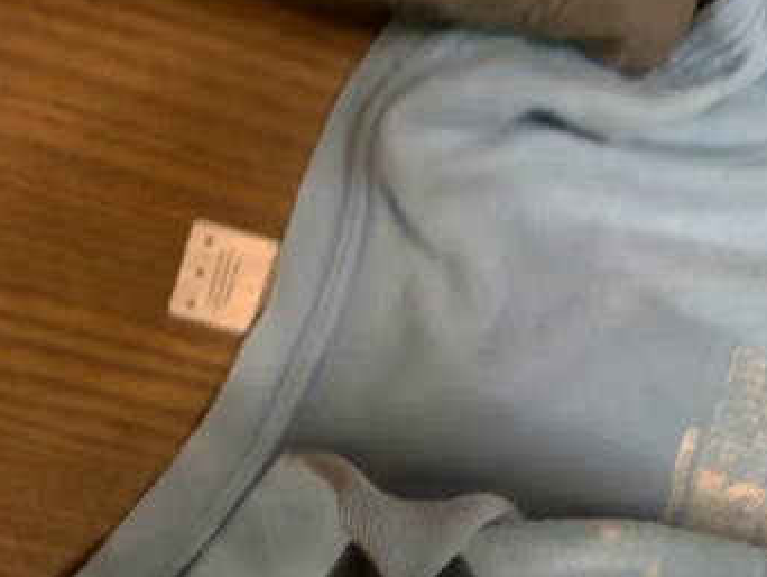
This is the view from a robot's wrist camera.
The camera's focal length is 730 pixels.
<question>Sliding the camera sideways to get the small tag located at <229, 259> out of the shot quickest, which way should it move, left or right?</question>
<answer>Right.</answer>
<question>Would shoving the small tag located at <229, 259> leftward bring it closer to the middle of the picture?</question>
<answer>No.</answer>
